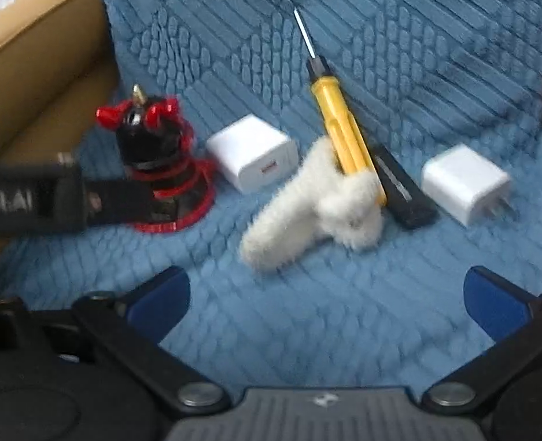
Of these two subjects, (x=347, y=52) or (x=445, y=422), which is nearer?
(x=445, y=422)

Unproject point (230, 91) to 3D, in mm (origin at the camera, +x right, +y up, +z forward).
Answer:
(-32, 96, 312)

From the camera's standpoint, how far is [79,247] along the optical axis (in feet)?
0.932

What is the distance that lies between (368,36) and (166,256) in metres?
0.193

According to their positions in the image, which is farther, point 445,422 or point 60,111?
point 60,111

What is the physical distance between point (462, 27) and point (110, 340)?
25.3cm

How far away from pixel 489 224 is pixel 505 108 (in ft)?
0.268

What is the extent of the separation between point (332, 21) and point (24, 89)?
0.231 metres

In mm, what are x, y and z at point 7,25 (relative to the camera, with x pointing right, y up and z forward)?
(-202, 135, 249)

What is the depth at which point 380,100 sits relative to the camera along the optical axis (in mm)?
275

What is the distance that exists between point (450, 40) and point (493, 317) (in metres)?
0.199

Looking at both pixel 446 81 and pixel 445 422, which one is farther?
pixel 446 81

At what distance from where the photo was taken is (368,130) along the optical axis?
0.947ft

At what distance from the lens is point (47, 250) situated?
0.283m

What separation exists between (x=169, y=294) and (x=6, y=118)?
24.5cm

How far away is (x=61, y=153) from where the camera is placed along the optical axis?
334 millimetres

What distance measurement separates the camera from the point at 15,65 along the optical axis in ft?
0.835

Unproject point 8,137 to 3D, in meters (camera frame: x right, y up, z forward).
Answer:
(-0.202, 0.056, 0.277)

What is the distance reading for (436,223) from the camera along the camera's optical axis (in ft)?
0.804

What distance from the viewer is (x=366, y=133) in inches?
11.43

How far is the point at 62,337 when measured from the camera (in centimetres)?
8.4
